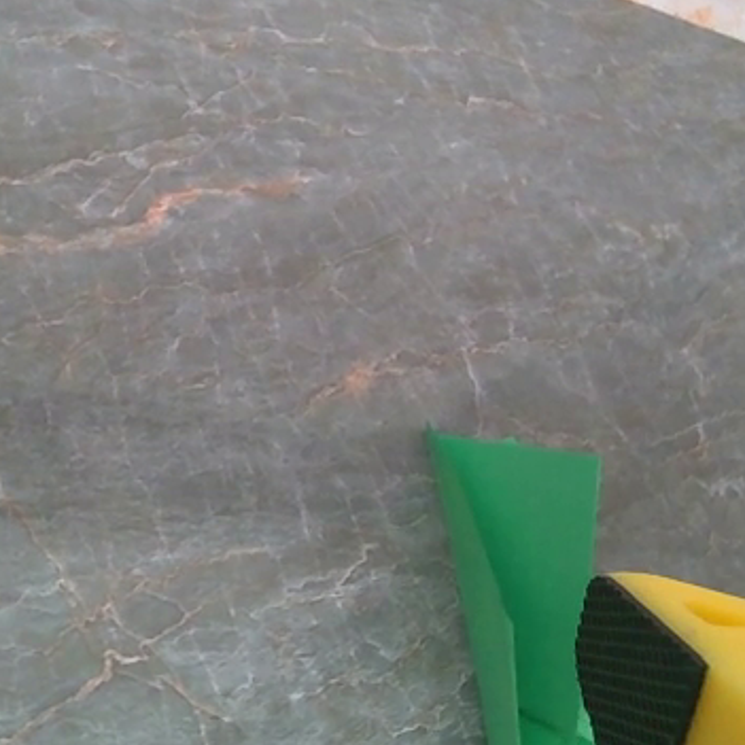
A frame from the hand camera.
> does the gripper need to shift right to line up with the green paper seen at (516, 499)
yep
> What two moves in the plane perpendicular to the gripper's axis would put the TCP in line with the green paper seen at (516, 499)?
0.098 m to the right, 0.141 m down
